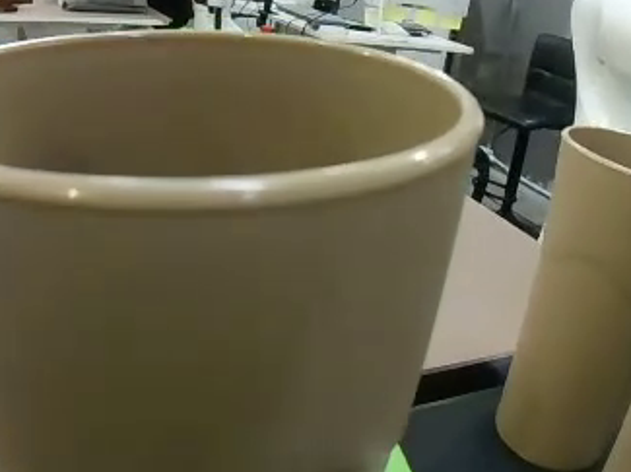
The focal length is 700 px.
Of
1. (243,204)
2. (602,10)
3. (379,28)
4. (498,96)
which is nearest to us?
(243,204)

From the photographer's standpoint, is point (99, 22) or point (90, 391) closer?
point (90, 391)

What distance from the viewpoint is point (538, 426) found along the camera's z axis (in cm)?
33.0

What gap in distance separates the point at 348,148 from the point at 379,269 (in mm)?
48

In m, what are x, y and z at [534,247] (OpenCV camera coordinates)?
(0.196, 0.011, 0.607)

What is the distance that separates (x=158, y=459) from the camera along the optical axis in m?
0.068

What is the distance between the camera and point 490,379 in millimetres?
396

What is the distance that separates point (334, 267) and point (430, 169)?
0.043 ft

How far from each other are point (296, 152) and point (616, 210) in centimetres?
20.6

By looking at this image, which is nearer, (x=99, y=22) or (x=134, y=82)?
(x=134, y=82)

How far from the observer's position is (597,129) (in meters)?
0.336

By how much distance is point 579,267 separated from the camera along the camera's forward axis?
29.6 cm

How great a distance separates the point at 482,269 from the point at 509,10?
11.965 feet

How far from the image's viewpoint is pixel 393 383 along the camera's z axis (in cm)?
8.0

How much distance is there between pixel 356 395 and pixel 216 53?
66 millimetres

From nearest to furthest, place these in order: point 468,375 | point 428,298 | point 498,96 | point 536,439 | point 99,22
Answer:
point 428,298 < point 536,439 < point 468,375 < point 99,22 < point 498,96

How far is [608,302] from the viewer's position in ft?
0.957

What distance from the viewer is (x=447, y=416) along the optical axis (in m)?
0.364

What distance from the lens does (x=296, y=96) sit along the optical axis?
4.53 inches

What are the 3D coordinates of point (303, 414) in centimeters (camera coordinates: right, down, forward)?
(-0.1, 1.8, 7.0)

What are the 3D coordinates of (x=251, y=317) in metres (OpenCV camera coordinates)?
(-0.005, 0.007, 0.061)

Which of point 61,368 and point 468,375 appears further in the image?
point 468,375
